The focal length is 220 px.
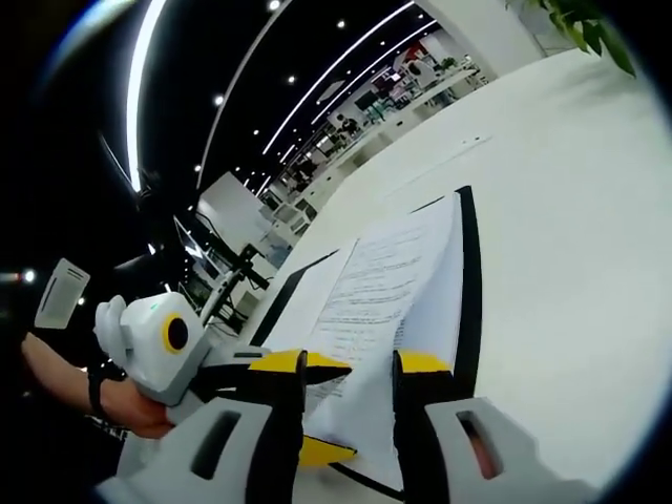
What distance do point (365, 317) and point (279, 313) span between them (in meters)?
0.28

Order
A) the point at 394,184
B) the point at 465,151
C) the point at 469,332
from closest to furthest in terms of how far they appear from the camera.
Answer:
the point at 469,332 < the point at 465,151 < the point at 394,184

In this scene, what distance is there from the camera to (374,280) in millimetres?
254

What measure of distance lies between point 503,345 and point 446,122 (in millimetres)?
669

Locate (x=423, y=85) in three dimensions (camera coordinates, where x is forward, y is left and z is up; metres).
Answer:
(3.042, -1.488, 3.212)

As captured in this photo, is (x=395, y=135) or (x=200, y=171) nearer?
(x=395, y=135)

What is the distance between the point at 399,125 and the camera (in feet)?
6.33

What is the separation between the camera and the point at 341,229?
20.95 inches

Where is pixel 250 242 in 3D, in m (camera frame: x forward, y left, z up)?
(4.349, 1.958, 0.314)

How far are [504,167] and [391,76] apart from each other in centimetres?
516.8

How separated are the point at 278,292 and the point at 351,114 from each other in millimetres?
5958

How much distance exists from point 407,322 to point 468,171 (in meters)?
0.24

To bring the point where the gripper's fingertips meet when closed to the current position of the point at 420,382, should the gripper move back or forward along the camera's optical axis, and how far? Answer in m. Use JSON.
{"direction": "back", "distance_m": 0.052}

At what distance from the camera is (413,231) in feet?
0.87

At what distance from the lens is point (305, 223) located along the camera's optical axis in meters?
3.34

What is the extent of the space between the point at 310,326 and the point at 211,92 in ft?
12.04

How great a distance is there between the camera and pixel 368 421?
124mm

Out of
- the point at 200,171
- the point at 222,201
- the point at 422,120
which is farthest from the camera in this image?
the point at 222,201

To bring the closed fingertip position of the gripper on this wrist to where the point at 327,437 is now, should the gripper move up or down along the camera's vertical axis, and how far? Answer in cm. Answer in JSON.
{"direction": "down", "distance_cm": 8.0}

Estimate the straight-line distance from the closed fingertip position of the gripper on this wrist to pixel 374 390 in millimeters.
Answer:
45

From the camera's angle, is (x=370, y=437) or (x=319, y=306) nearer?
(x=370, y=437)

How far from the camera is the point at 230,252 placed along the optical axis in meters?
0.73

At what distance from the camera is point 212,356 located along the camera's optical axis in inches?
6.00

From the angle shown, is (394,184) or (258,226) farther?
(258,226)

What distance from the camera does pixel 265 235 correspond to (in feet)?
13.73

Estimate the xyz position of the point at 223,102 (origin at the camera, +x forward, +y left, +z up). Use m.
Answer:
(2.207, 1.699, 2.173)

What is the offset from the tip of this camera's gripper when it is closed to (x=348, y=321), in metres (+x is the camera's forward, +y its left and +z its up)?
(0.109, 0.000, -0.009)
